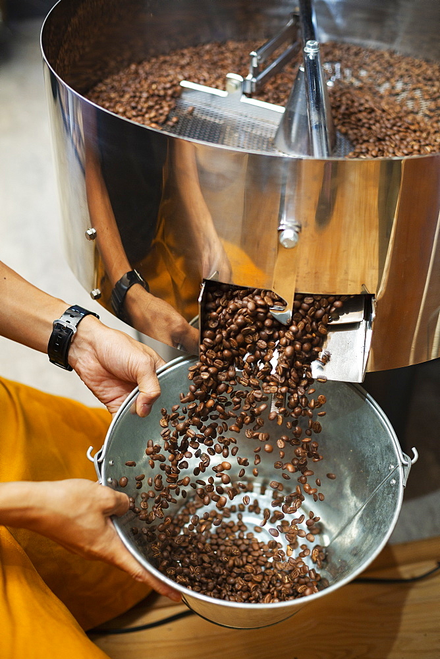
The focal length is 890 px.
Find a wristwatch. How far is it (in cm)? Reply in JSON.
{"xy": [65, 335], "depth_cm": 90.3}
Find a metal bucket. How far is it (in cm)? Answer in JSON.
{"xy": [339, 510], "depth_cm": 93.8}
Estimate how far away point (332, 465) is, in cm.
94.2
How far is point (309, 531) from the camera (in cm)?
94.9
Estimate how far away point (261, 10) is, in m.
1.112
